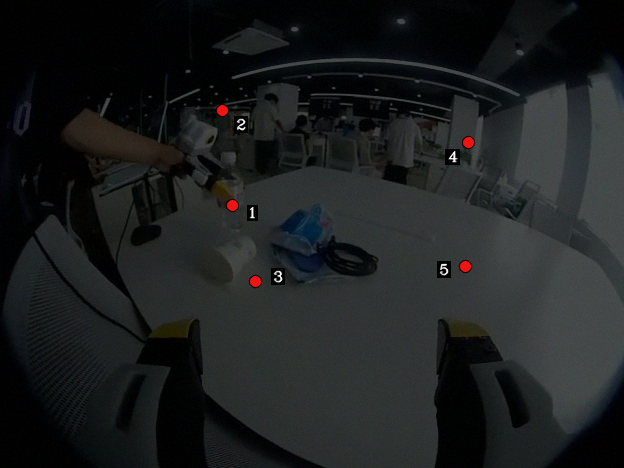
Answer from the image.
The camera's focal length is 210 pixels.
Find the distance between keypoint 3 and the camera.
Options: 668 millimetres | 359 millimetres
359 millimetres

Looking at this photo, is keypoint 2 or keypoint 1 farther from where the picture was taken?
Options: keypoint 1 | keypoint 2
keypoint 2

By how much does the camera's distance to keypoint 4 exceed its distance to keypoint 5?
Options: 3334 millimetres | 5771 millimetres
3334 millimetres

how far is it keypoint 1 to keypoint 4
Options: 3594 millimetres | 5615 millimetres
5615 millimetres

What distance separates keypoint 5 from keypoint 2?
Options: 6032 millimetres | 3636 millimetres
6032 millimetres

